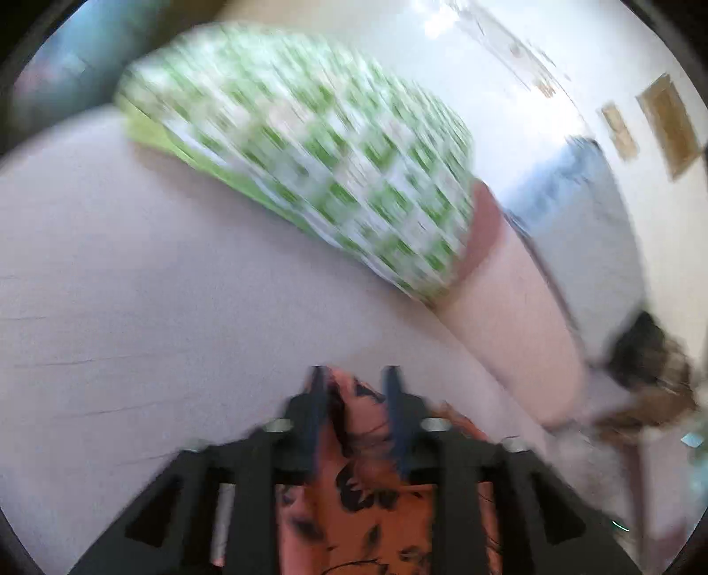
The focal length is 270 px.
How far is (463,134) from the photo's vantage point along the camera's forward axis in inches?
11.85

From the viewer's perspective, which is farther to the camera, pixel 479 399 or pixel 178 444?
pixel 479 399

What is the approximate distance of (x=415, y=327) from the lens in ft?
1.044

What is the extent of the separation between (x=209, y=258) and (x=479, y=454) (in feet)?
0.716

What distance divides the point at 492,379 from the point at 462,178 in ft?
1.029

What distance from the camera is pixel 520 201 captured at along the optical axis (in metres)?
0.623

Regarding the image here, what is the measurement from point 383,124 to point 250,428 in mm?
303

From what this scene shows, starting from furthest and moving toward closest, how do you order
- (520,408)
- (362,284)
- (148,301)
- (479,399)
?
1. (520,408)
2. (479,399)
3. (362,284)
4. (148,301)

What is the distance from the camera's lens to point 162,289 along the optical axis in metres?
0.160

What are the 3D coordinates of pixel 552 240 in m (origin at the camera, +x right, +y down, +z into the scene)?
(0.509, -0.161, 0.543)

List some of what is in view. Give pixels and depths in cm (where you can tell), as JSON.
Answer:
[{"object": "green checked pillow", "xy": [310, 155]}, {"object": "pale bed", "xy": [133, 310], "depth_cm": 13.9}, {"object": "orange floral garment", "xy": [367, 496]}]

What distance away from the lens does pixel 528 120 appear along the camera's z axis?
19.44 inches

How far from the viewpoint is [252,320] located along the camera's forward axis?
0.196 meters

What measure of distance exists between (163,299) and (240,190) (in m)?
0.145

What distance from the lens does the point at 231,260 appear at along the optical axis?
21.0 centimetres

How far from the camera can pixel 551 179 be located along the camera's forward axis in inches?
21.13

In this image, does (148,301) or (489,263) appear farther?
(489,263)

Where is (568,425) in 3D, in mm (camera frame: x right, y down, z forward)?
(694, 390, 605)
